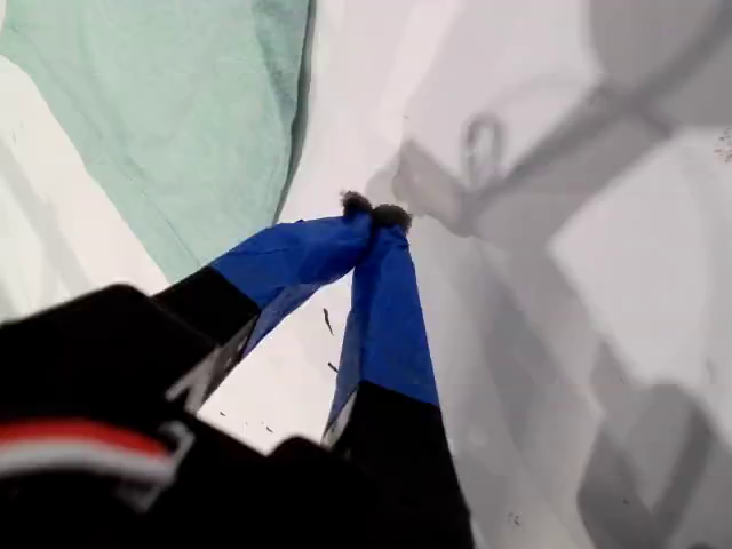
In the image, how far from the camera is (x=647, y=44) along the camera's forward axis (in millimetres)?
128

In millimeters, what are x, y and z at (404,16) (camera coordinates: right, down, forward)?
(12, -77, 168)

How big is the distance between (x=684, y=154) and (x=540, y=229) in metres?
0.041

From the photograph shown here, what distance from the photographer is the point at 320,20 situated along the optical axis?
189 mm

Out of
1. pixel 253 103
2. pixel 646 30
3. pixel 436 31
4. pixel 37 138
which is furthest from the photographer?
pixel 37 138

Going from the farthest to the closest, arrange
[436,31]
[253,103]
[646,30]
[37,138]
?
[37,138] > [253,103] > [436,31] > [646,30]

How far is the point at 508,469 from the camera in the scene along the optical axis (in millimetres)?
200

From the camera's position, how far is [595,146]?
144mm

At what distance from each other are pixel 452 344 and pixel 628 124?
9.3 centimetres

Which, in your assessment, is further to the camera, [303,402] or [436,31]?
[303,402]

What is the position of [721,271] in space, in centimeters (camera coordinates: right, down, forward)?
(8.5, -0.1, 13.5)

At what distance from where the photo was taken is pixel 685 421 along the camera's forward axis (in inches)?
6.00

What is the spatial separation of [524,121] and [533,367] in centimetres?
7.7

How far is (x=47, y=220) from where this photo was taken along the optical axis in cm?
43.9

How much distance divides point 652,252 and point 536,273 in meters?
0.033

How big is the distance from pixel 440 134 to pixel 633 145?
56mm

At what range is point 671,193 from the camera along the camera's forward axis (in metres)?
0.136

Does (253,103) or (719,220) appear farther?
(253,103)

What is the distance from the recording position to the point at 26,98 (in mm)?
392

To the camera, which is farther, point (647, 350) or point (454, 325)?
point (454, 325)

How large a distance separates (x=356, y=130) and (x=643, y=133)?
0.307 feet

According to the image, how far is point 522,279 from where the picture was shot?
0.171 metres

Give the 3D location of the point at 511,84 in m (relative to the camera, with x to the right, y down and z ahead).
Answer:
(0.041, -0.052, 0.153)
